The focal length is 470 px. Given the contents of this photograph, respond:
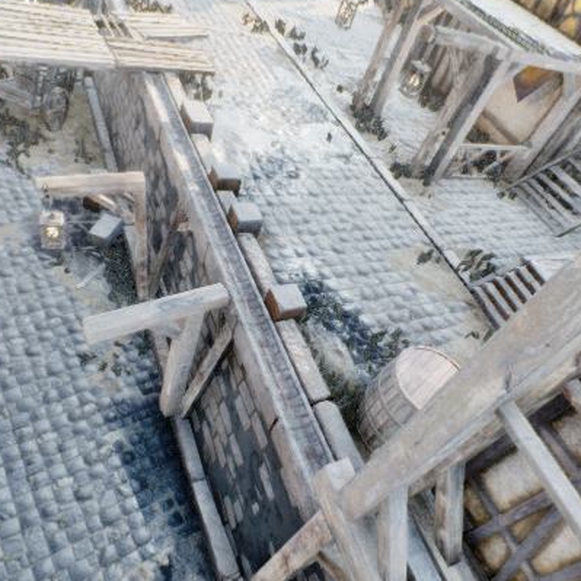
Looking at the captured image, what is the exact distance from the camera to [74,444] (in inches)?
307

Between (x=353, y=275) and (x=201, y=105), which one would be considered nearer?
(x=353, y=275)

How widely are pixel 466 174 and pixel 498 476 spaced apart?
9.06 metres

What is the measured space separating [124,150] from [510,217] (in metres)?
9.30

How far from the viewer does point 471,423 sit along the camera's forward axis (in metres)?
2.54

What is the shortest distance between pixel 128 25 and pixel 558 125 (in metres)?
10.1

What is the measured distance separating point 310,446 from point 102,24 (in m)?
10.4

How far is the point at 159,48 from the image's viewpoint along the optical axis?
1018 cm

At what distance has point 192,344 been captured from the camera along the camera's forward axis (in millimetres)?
6731

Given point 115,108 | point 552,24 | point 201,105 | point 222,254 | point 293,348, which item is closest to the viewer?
point 293,348

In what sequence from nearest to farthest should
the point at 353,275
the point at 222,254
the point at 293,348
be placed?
the point at 293,348 < the point at 222,254 < the point at 353,275

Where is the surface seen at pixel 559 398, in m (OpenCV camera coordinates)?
(1.80, 0.71, 3.05)

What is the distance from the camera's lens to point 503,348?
230cm

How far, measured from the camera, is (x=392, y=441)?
3.19 m

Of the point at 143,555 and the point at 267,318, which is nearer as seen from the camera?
the point at 267,318

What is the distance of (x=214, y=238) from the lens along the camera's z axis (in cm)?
705

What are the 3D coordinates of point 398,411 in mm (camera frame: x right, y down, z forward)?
(1130, 1253, 4836)

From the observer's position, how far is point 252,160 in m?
8.79

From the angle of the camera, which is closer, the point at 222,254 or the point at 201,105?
the point at 222,254

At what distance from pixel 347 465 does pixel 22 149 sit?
1177cm

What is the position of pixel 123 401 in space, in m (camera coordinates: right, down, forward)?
(-2.97, 1.97, 8.48)

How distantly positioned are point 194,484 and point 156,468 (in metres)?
0.75

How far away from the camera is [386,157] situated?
1046cm
